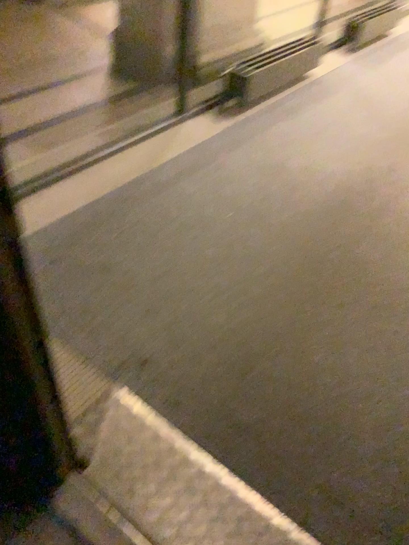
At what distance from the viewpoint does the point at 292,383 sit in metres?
1.69

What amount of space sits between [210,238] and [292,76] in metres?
2.39

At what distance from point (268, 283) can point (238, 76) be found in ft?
6.36

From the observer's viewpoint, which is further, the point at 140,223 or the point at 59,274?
the point at 140,223

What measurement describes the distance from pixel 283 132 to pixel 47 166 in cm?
167

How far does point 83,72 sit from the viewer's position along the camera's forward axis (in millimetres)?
3896

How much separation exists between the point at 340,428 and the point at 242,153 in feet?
6.35

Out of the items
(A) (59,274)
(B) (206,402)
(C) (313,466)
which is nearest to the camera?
(C) (313,466)

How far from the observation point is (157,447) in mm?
1445

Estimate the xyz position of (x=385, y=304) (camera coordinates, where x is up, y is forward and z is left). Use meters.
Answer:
(-0.17, 2.05, -0.83)

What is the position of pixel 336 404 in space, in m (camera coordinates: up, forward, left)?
(-0.50, 1.64, -0.48)

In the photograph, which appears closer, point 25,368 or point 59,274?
point 25,368

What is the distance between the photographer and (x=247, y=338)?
6.00 feet

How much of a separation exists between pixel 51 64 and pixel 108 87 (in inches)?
28.3

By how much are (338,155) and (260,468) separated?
89.9 inches

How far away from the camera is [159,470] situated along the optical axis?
139 cm

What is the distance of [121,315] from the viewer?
187 cm

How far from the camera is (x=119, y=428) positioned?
4.85 ft

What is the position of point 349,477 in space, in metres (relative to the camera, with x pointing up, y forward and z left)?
(-0.67, 1.44, -0.47)

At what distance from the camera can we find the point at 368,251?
7.64 ft

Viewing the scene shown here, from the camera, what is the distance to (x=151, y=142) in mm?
2998

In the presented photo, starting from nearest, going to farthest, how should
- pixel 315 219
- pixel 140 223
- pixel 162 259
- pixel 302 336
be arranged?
pixel 302 336 < pixel 162 259 < pixel 140 223 < pixel 315 219
